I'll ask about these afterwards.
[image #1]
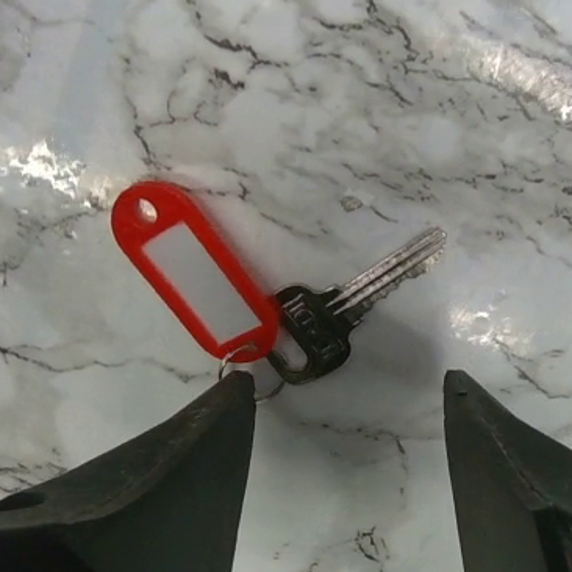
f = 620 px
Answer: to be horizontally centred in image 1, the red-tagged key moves right.
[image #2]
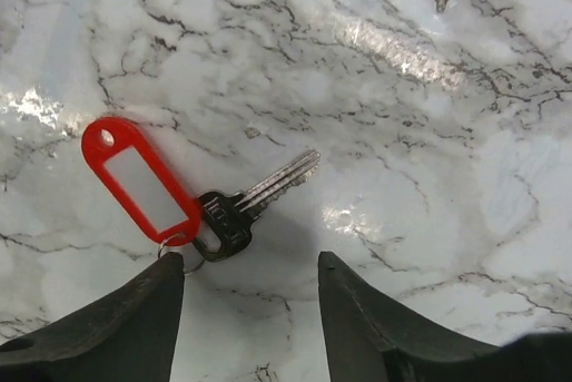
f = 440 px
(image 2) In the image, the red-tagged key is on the left.
